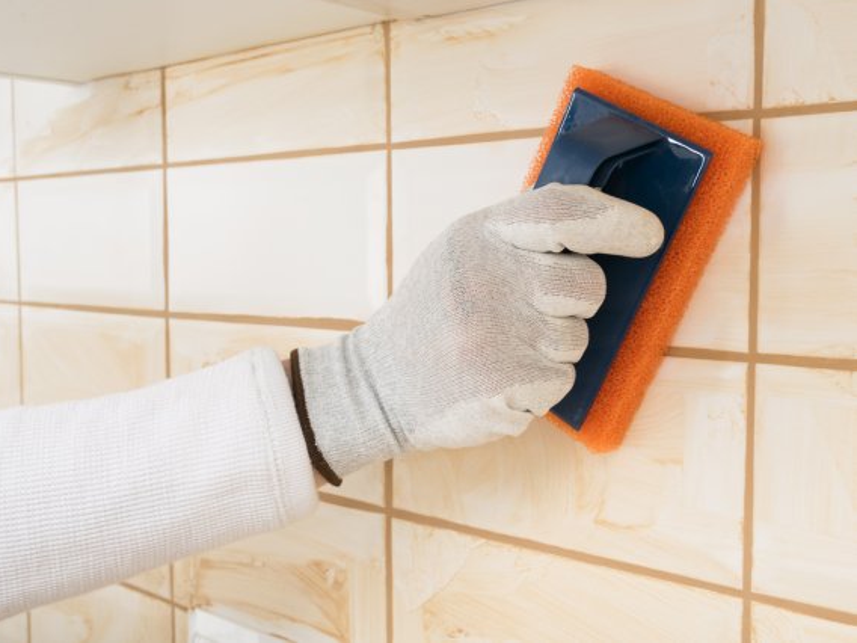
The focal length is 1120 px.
- the orange sponge pad physical width: 92 millimetres
- the white knit glove width: 86 millimetres
- lens-to-dark elastic wristband distance: 550 millimetres
